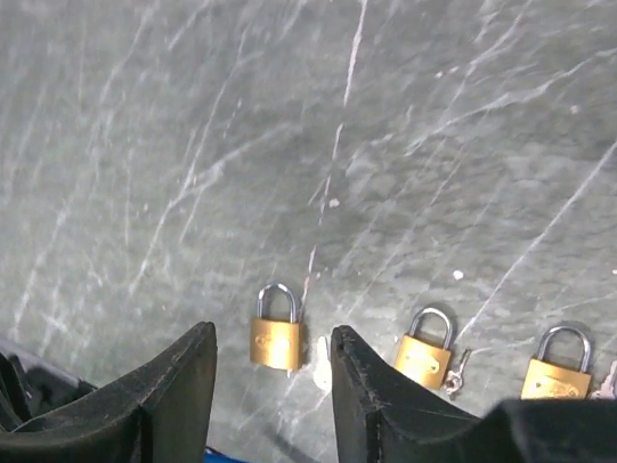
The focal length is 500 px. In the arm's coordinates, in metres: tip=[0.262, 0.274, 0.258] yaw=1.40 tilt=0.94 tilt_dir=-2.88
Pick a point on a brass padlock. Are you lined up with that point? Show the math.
Brass padlock: pixel (552, 382)
Going straight down, the gripper lands at: (457, 283)
Error right in the picture ~ 0.065 m
Error up in the picture ~ -0.063 m
Picture right, in the arm's axes = (cos(yaw), sin(yaw)) = (cos(1.40), sin(1.40)) = (0.170, 0.985)
Picture up, in the arm's axes = (-sin(yaw), cos(yaw)) = (-0.985, 0.170)
Move = error right * picture right + error up * picture up = 0.065 * (0.170, 0.985) + (-0.063) * (-0.985, 0.170) = (0.073, 0.053) m
New position = tip + move = (0.262, 0.274) + (0.073, 0.053) = (0.335, 0.327) m
Distance to move = sqrt(0.073**2 + 0.053**2) = 0.090 m
Lined up (within 0.02 m)? 0.090 >= 0.02, so no
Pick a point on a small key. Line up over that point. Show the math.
Small key: pixel (613, 375)
Going straight down, the gripper lands at: (457, 283)
Error right in the picture ~ 0.099 m
Error up in the picture ~ -0.057 m
Picture right, in the arm's axes = (cos(yaw), sin(yaw)) = (cos(1.40), sin(1.40)) = (0.170, 0.985)
Picture up, in the arm's axes = (-sin(yaw), cos(yaw)) = (-0.985, 0.170)
Move = error right * picture right + error up * picture up = 0.099 * (0.170, 0.985) + (-0.057) * (-0.985, 0.170) = (0.073, 0.088) m
New position = tip + move = (0.262, 0.274) + (0.073, 0.088) = (0.335, 0.362) m
Distance to move = sqrt(0.073**2 + 0.088**2) = 0.114 m
Already lined up (within 0.02 m)? 0.114 >= 0.02, so no
